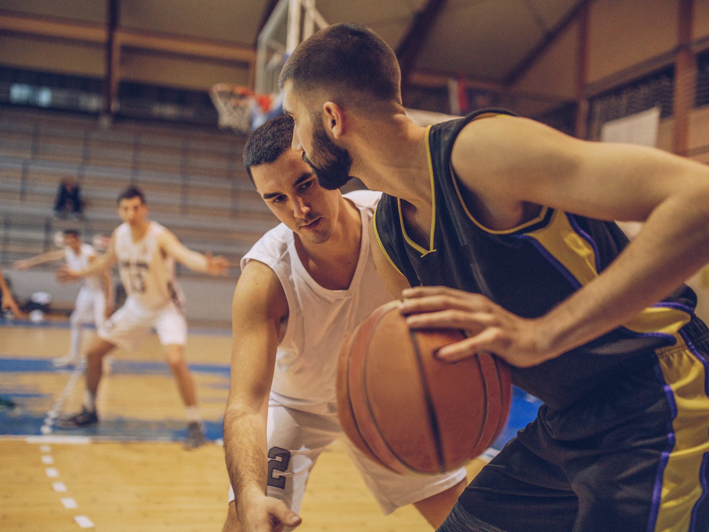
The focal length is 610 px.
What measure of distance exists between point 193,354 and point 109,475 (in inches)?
221

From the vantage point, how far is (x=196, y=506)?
3705 millimetres

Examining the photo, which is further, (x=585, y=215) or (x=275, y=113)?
(x=275, y=113)

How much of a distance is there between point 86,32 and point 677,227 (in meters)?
17.4

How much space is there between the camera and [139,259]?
18.7ft

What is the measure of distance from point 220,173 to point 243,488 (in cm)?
1566

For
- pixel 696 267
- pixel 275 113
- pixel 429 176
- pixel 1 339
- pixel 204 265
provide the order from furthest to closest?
1. pixel 1 339
2. pixel 275 113
3. pixel 204 265
4. pixel 429 176
5. pixel 696 267

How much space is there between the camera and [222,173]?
16.7 m

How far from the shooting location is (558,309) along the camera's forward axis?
1.20m

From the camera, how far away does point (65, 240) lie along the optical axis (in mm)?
8839

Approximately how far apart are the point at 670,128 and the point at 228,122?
9.04 m

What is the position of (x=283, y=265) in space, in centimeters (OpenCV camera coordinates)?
(-27, 0, 232)

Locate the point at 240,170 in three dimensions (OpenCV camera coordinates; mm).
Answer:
(-3185, -2663, 16936)

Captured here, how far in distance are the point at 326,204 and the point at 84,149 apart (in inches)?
621

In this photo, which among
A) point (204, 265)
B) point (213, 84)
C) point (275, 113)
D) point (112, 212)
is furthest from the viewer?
point (213, 84)

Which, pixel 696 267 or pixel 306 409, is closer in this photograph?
pixel 696 267

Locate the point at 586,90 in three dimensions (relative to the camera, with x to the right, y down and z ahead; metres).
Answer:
(5.87, -4.42, 15.38)

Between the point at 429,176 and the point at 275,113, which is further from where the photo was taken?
the point at 275,113

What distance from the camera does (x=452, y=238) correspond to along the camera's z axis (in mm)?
1504

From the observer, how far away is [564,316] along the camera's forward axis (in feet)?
3.89

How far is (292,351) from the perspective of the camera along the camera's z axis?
8.19ft

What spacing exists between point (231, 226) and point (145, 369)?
7.23 meters

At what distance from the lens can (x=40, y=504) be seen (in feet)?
11.8
